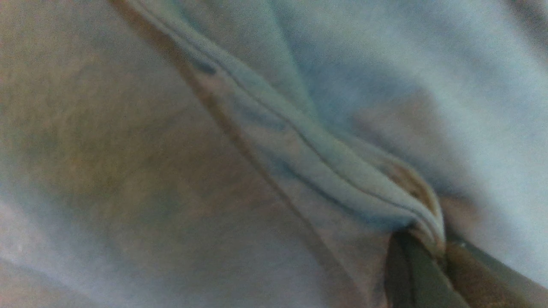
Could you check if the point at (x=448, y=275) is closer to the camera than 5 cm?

no

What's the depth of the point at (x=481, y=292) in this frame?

8.6 cm

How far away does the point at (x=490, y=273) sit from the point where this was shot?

8.9 cm

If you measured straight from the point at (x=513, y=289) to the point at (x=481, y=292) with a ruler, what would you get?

0.7 cm

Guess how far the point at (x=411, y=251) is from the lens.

9.8 cm

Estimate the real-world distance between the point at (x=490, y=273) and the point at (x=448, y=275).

1.1 cm

